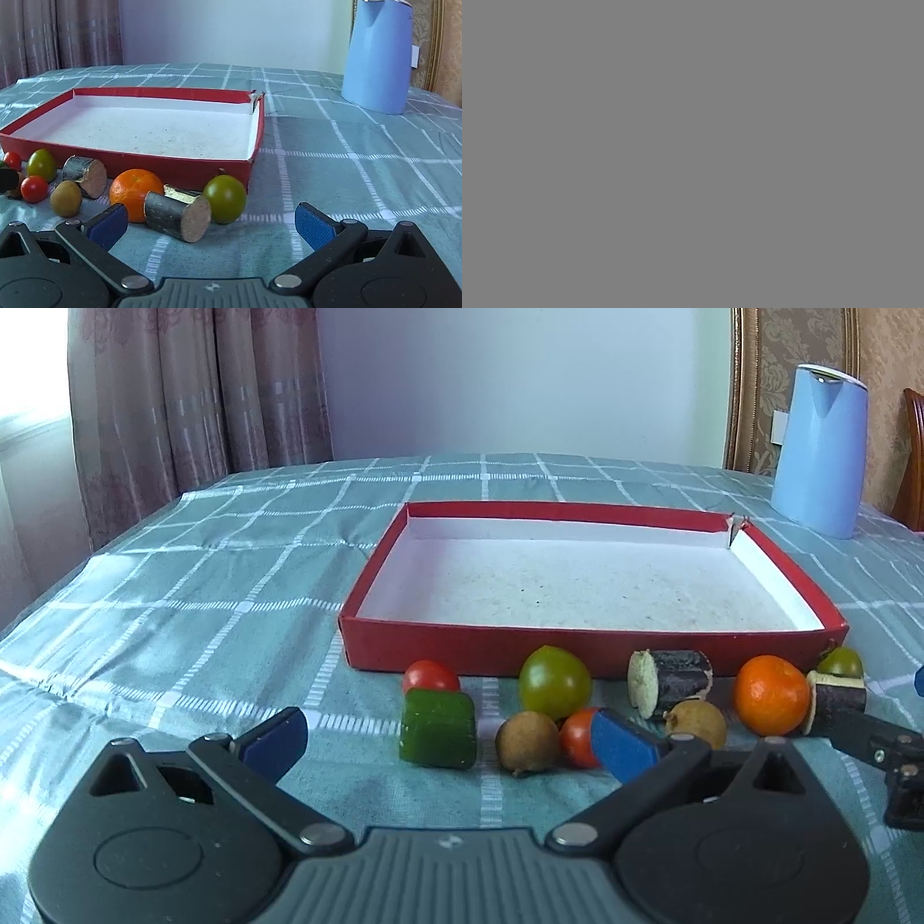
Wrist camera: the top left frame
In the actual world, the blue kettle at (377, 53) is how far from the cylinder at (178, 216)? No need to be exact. 18 inches
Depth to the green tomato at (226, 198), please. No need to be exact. 7 inches
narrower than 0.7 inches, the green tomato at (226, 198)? nope
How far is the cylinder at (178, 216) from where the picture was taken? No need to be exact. 6 inches
